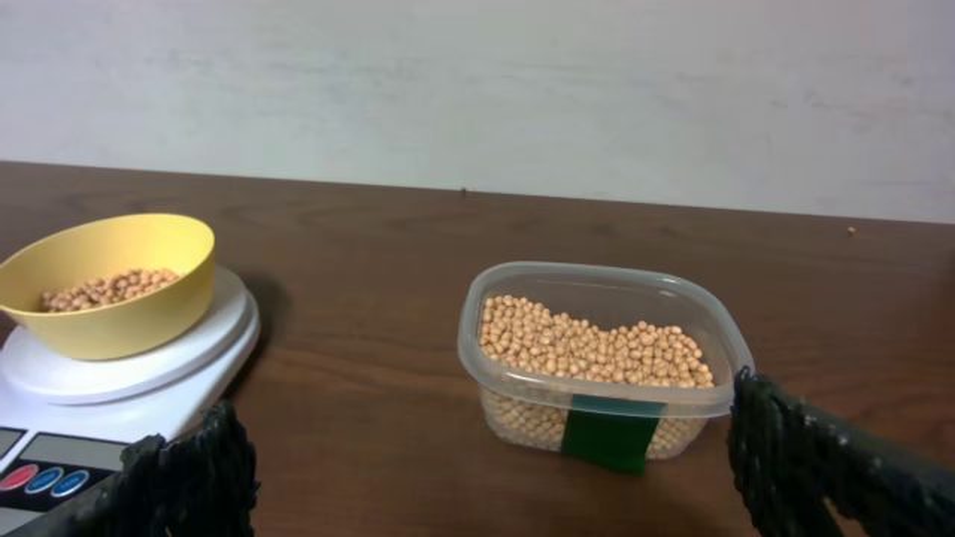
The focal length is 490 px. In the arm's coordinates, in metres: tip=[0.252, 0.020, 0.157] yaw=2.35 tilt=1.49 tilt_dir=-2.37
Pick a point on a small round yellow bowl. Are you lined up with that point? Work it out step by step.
Small round yellow bowl: at (108, 246)
Spot straight below the gripper: below the picture
Gap right in the picture ≈ -0.255 m
Gap up in the picture ≈ 0.237 m
Picture right, in the arm's axes = (cos(yaw), sin(yaw)) = (cos(2.35), sin(2.35)) = (-0.703, 0.711)
Picture up, in the arm's axes = (-sin(yaw), cos(yaw)) = (-0.711, -0.703)
Move = gap right × picture right + gap up × picture up = -0.255 × (-0.703, 0.711) + 0.237 × (-0.711, -0.703) = (0.011, -0.348) m
Goal = tip + move = (0.252, 0.020) + (0.011, -0.348) = (0.263, -0.328) m
Length of the move = √(0.011² + (-0.348)²) = 0.348 m
Lined up (within 0.02 m)? 0.348 ≥ 0.02, so no
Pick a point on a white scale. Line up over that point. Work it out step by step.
White scale: at (81, 407)
Spot straight below the gripper: below the picture
Gap right in the picture ≈ -0.219 m
Gap up in the picture ≈ 0.134 m
Picture right, in the arm's axes = (cos(yaw), sin(yaw)) = (cos(2.35), sin(2.35)) = (-0.703, 0.711)
Picture up, in the arm's axes = (-sin(yaw), cos(yaw)) = (-0.711, -0.703)
Move = gap right × picture right + gap up × picture up = -0.219 × (-0.703, 0.711) + 0.134 × (-0.711, -0.703) = (0.059, -0.250) m
Goal = tip + move = (0.252, 0.020) + (0.059, -0.250) = (0.311, -0.230) m
Length of the move = √(0.059² + (-0.250)²) = 0.257 m
Lined up before moving (within 0.02 m)? 0.257 ≥ 0.02, so no
